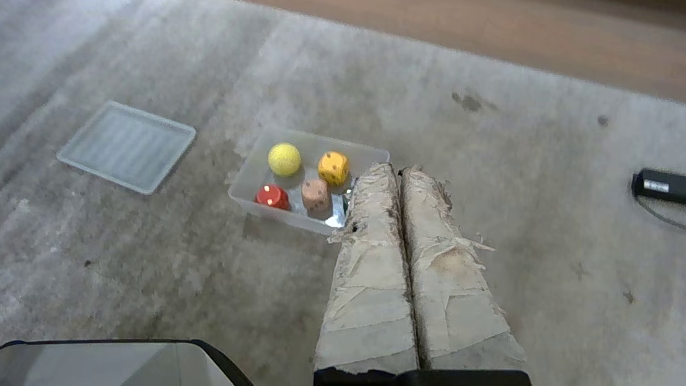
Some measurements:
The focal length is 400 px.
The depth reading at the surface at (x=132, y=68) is 42.3 inches.
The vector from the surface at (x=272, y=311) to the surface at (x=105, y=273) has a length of 13.5 inches.
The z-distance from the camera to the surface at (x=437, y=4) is 42.9 inches.
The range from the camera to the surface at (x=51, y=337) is 29.0 inches.
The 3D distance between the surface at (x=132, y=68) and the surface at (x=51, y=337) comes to 26.6 inches.
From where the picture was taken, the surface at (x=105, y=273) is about 30.9 inches away.
